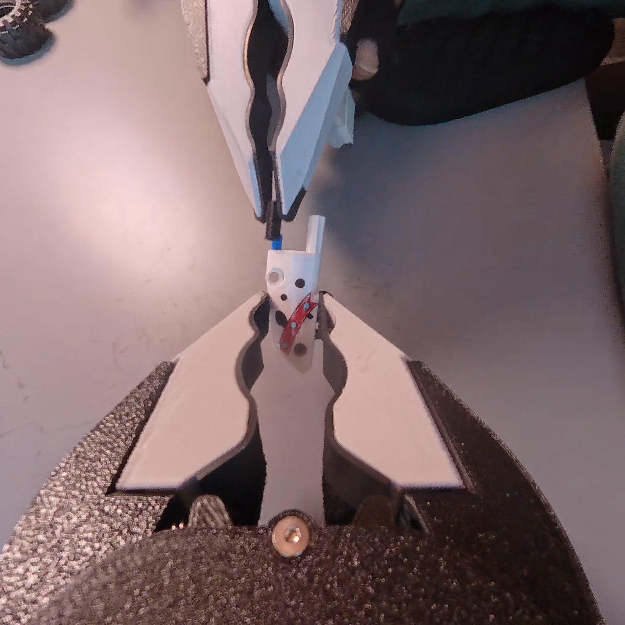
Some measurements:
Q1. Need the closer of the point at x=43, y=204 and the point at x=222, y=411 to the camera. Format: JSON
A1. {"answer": "point at x=222, y=411"}

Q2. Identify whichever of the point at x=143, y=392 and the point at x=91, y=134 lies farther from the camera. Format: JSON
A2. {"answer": "point at x=91, y=134"}

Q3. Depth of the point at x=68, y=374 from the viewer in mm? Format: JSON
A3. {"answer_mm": 180}

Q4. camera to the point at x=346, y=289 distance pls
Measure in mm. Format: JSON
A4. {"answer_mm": 194}

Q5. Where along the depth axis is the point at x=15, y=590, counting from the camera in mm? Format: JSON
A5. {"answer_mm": 44}

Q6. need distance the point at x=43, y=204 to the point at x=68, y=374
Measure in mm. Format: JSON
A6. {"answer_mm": 137}

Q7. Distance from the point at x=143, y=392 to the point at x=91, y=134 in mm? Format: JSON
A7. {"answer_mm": 274}

